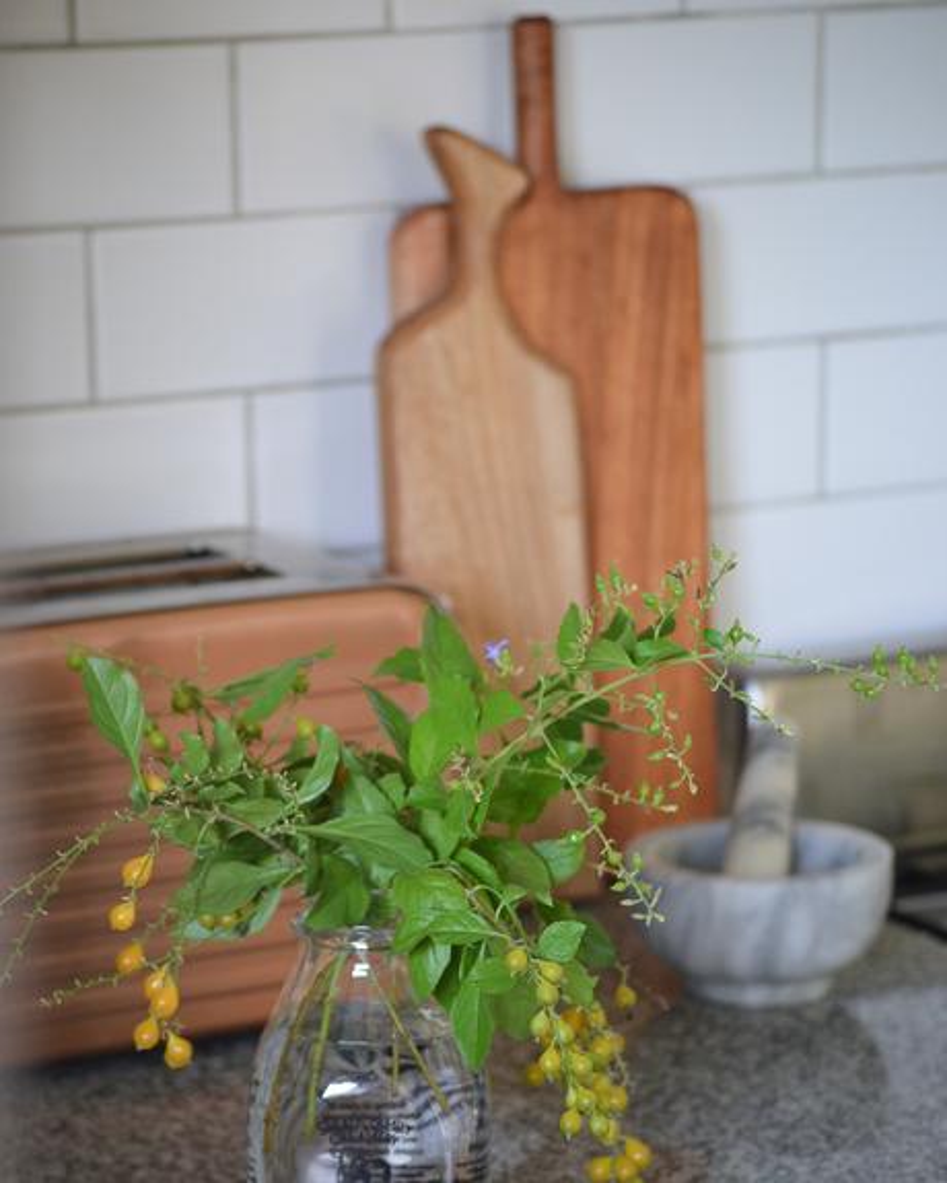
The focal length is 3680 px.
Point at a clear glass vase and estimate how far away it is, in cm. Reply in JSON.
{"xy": [363, 1077], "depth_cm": 163.8}
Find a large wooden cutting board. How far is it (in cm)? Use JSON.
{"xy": [614, 359], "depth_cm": 220.4}
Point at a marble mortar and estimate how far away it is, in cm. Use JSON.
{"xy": [766, 912], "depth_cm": 198.4}
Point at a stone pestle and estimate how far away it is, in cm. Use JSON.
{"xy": [764, 807], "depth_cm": 203.7}
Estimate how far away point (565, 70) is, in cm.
219.9
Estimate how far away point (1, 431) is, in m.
2.047
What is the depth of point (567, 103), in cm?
220.2
